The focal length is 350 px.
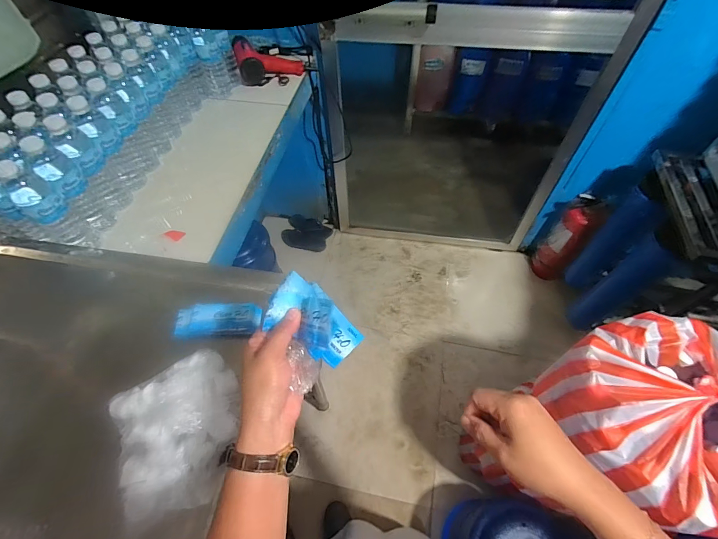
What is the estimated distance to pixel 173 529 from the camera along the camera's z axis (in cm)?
41.9

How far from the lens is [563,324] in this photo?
4.946ft

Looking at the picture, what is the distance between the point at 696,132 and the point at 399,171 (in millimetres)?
1462

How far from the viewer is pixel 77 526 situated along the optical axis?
467 mm

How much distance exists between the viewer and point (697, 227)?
87.7 cm

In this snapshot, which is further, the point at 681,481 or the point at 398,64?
the point at 398,64

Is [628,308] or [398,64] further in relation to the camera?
[398,64]

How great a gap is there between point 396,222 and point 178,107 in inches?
46.50

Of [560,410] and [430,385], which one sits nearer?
[560,410]

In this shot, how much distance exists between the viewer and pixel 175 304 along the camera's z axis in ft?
2.12

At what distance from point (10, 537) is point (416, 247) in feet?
5.24

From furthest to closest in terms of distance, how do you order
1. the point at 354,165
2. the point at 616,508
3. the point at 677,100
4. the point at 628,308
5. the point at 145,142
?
the point at 354,165, the point at 628,308, the point at 677,100, the point at 145,142, the point at 616,508

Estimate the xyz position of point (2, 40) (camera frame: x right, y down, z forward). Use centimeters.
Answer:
(-68.8, -44.2, 66.7)

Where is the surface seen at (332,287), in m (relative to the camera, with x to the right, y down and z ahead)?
(-0.123, 0.084, 1.580)

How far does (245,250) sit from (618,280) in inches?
54.94

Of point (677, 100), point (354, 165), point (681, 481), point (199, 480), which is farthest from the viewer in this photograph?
point (354, 165)

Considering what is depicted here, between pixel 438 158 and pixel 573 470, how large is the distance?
7.607 ft

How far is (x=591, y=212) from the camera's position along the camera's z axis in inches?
53.27

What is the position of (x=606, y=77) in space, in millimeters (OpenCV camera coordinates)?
(740, -573, 1031)

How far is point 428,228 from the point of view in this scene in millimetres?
1863

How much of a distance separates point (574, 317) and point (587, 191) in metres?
0.49

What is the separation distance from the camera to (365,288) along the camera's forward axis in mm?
1553

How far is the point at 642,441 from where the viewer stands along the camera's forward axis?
1.710 feet
